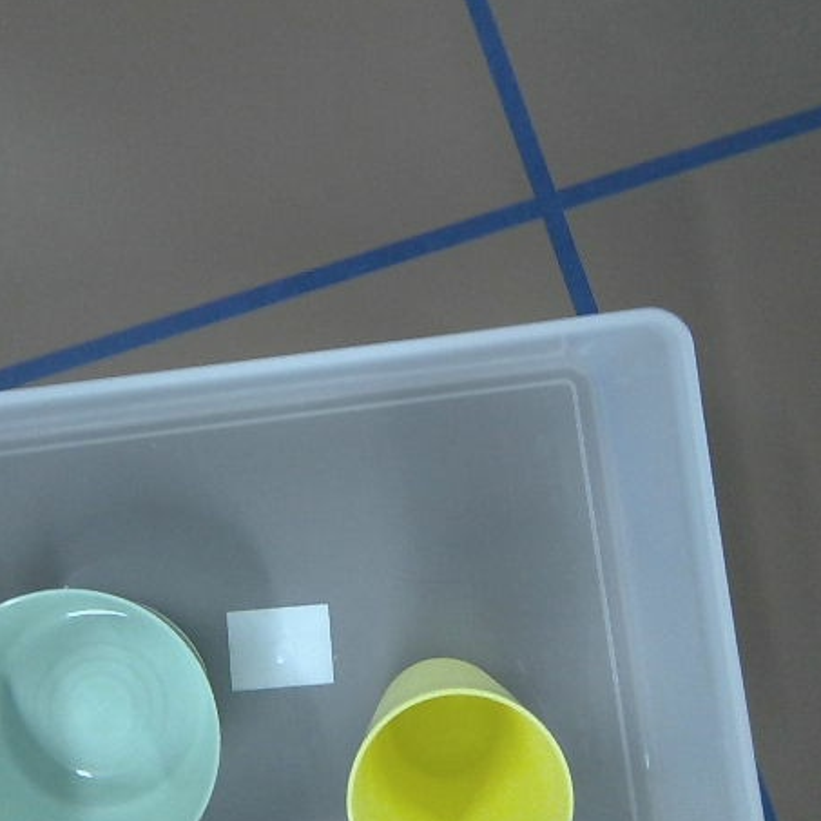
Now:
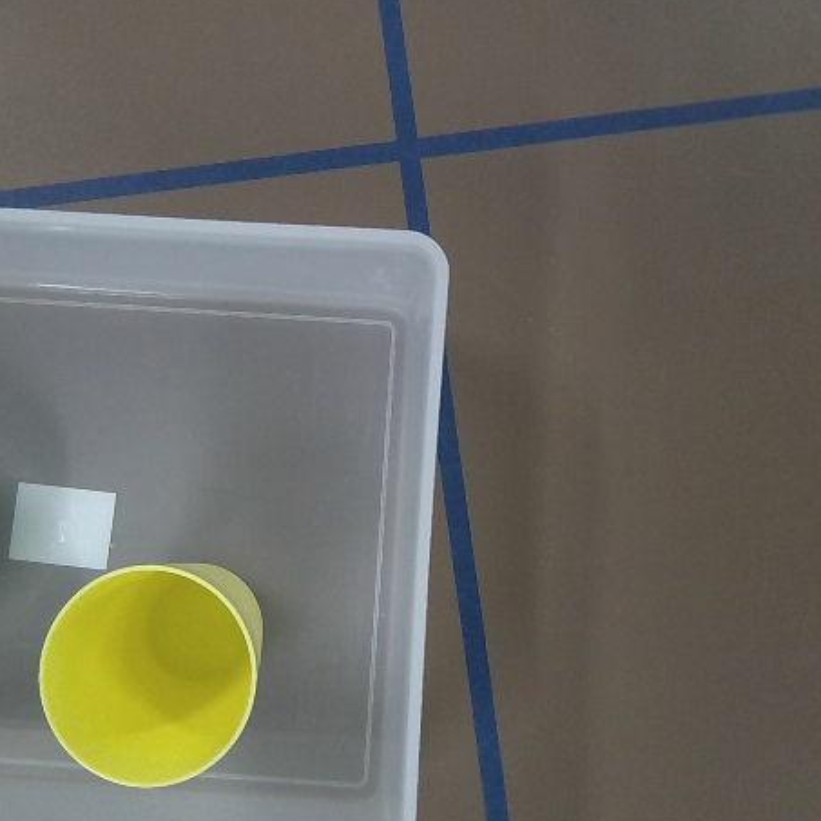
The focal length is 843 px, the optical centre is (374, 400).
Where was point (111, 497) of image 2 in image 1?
[323, 609]
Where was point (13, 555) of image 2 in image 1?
[237, 686]
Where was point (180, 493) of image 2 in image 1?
[392, 592]
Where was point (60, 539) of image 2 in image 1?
[281, 660]
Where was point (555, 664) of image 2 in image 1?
[798, 688]
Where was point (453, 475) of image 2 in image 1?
hidden
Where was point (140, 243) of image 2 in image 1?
[358, 367]
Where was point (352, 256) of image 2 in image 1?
[573, 338]
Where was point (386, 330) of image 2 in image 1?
[566, 388]
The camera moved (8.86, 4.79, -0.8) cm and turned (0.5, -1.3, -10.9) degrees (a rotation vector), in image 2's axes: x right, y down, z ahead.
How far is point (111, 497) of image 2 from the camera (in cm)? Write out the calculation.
In image 1: (323, 609)
Lens distortion: small
Corrected for the turn = (323, 609) rotated by (-0.5, 1.3, 10.9) degrees = (303, 605)
Disparity in x = 303 − 111 = 192 px
Pixels from centre = 303 − 374 = -71 px
Depth = (focal length × move right − pixels from centre × move ahead) / disparity = (843 × 8.86 − (-71) × (-0.8)) / 192 = (7468.98 − 56.8) / 192 = 7412.18 / 192 = 38.6 cm
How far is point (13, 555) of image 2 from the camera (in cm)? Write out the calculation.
In image 1: (237, 686)
Lens distortion: small
Corrected for the turn = (237, 686) rotated by (-0.5, 1.3, 10.9) degrees = (204, 664)
Disparity in x = 204 − 13 = 191 px
Pixels from centre = 204 − 374 = -170 px
Depth = (focal length × move right − pixels from centre × move ahead) / disparity = (843 × 8.86 − (-170) × (-0.8)) / 191 = (7468.98 − 136) / 191 = 7332.98 / 191 = 38.4 cm
